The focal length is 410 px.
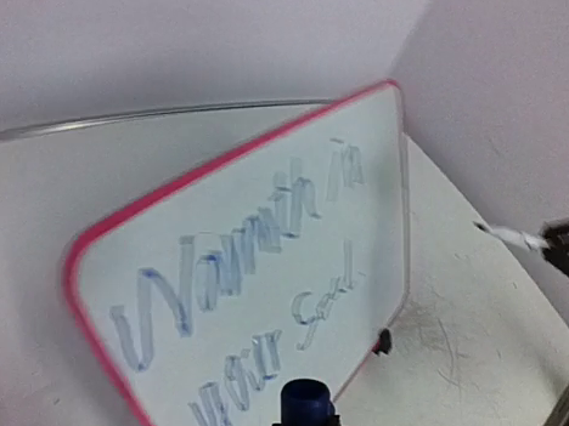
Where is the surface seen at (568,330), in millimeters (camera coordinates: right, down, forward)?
(525, 215, 620)

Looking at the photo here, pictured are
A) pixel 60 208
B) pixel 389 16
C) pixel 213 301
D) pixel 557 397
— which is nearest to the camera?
pixel 213 301

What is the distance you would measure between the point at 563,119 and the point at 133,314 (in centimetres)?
74.1

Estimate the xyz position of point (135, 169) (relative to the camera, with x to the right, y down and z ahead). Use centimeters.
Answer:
(-20.0, -6.0, 53.1)

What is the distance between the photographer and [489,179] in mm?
757

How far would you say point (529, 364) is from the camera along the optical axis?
531 millimetres

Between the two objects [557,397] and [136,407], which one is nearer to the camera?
[136,407]

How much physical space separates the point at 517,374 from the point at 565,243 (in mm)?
382

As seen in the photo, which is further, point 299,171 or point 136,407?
point 299,171

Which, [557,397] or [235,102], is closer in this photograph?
[557,397]

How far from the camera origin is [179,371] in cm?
21.2

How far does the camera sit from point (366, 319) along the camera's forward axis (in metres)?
0.408

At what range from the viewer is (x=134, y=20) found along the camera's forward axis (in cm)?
51.4

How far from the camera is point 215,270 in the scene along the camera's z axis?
8.79 inches

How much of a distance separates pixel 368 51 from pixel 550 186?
45.5 cm

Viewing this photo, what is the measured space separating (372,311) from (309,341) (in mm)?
120

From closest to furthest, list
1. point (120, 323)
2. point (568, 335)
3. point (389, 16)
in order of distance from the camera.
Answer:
1. point (120, 323)
2. point (568, 335)
3. point (389, 16)

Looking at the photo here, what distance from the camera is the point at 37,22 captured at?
17.13 inches

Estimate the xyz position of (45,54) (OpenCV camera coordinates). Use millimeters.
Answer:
(-327, -219, 474)

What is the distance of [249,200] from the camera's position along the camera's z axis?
23.7 cm

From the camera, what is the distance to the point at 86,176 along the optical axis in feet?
1.621

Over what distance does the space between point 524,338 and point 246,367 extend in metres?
0.522

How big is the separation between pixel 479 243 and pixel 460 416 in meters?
0.346
